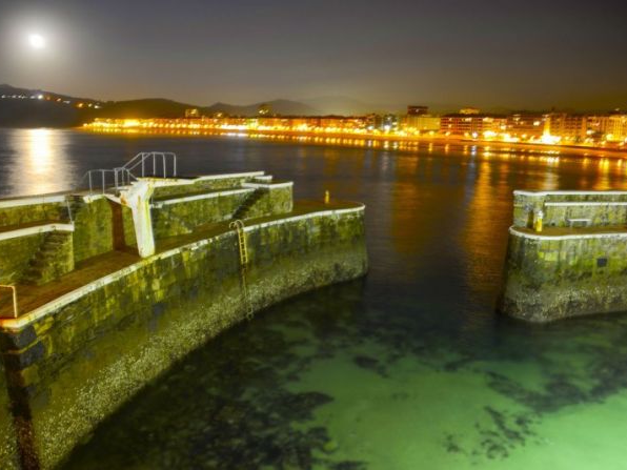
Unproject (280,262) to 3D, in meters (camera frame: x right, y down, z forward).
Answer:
(-1.10, 0.91, 17.70)

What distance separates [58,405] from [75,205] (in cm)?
512

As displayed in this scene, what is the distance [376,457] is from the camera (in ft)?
34.5

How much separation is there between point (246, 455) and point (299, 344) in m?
4.98

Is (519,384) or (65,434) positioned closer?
(65,434)

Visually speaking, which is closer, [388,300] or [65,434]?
[65,434]

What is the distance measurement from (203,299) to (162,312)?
6.00 ft

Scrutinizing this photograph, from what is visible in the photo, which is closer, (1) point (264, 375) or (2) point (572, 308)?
(1) point (264, 375)

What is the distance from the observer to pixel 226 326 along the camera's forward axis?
15.4 m

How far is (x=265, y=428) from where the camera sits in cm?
1113

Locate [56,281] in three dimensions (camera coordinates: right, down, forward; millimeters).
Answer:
(-5259, 946, 10848)

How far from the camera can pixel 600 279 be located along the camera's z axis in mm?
16879

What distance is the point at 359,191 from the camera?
49.8 meters

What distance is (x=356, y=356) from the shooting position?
14.5 metres

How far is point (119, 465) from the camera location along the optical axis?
32.2ft

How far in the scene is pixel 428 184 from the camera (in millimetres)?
56512

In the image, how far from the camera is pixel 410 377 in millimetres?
13486

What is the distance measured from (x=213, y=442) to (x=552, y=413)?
24.6 ft

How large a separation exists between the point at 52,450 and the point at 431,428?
7.45 meters

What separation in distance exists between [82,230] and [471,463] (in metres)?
9.89

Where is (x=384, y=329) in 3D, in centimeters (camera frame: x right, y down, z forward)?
(216, 289, 1635)

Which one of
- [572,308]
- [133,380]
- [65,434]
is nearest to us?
[65,434]

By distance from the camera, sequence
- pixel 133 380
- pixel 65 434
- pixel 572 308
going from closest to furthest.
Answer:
pixel 65 434, pixel 133 380, pixel 572 308
